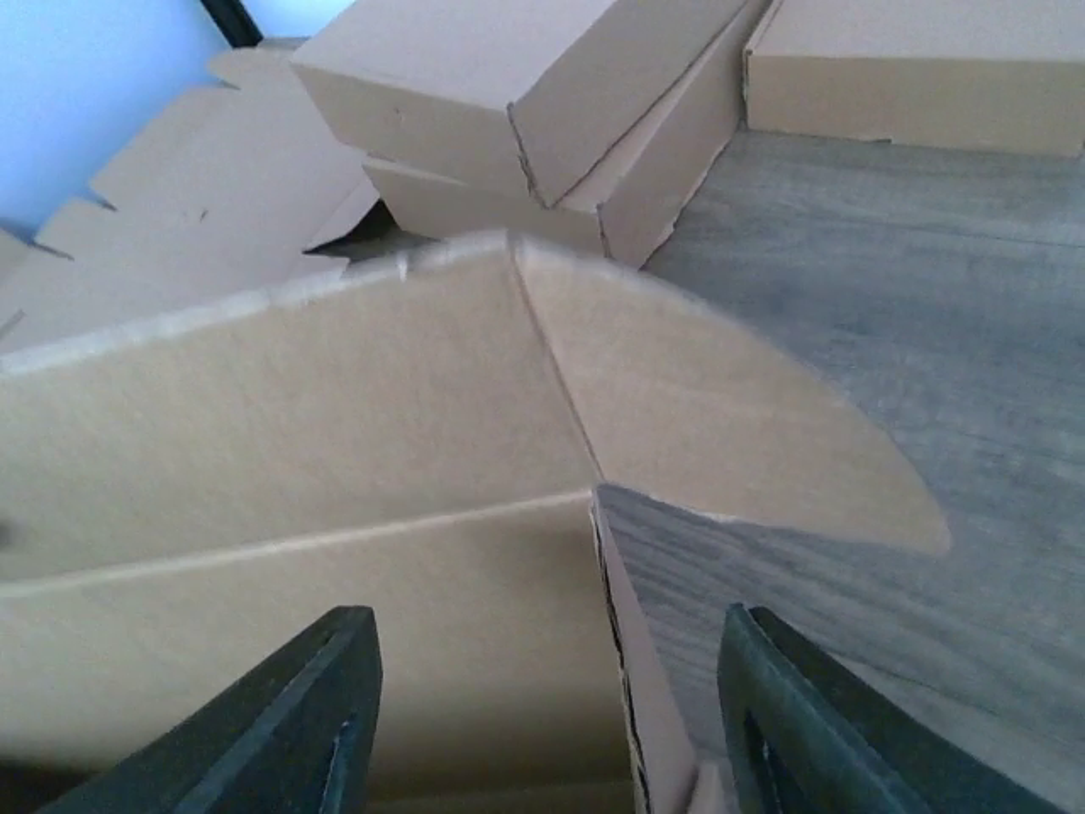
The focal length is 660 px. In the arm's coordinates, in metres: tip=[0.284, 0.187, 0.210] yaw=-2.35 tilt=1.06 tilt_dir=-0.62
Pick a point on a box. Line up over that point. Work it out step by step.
Box: pixel (492, 94)
Spot straight below the gripper: (689, 779)
Error right in the image ≈ -0.046 m
Error up in the image ≈ 0.271 m
Image right, in the arm's axes = (cos(yaw), sin(yaw)) = (cos(-2.35), sin(-2.35)) = (-0.703, -0.711)
Image up, in the arm's axes = (-sin(yaw), cos(yaw)) = (0.711, -0.703)
Move = error right × image right + error up × image up = -0.046 × (-0.703, -0.711) + 0.271 × (0.711, -0.703) = (0.225, -0.158) m
New position = tip + move = (0.284, 0.187) + (0.225, -0.158) = (0.509, 0.029) m
Length of the move = √(0.225² + (-0.158)²) = 0.275 m
Lined up to begin with (within 0.02 m)? 0.275 ≥ 0.02, so no
